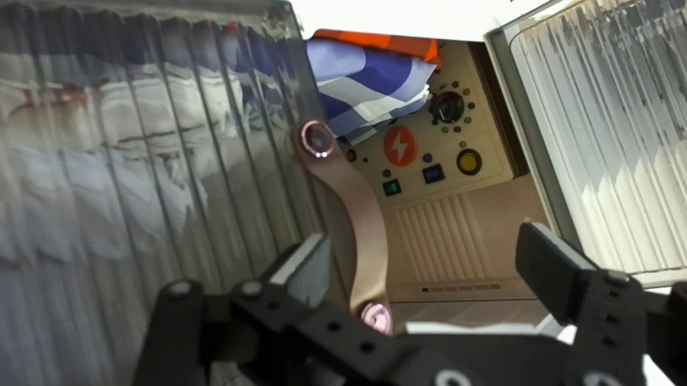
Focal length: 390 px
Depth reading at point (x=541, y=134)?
About 29.2 cm

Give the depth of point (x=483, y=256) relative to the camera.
About 38.6 cm

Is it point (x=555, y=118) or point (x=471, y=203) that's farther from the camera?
Point (x=471, y=203)

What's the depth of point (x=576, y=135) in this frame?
About 28.0 cm

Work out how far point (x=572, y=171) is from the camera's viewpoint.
About 28.4 cm

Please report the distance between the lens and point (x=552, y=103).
About 28.6 cm

